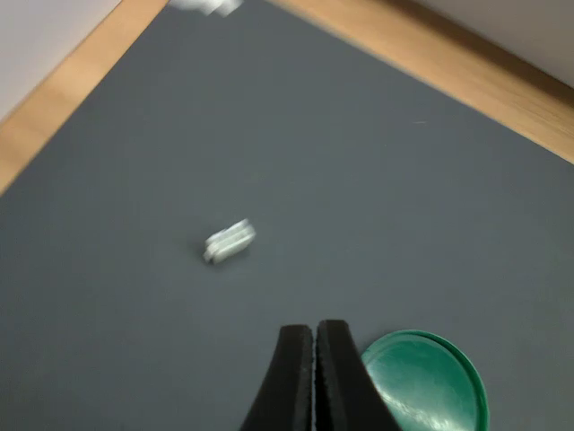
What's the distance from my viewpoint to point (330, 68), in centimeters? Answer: 41.1 centimeters
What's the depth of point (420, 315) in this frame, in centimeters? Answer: 35.1 centimeters
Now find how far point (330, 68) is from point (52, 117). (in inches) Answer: 7.8 inches
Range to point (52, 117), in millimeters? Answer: 366 millimeters
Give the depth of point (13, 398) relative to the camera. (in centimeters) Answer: 30.0 centimeters
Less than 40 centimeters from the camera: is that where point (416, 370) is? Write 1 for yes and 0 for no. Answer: 1
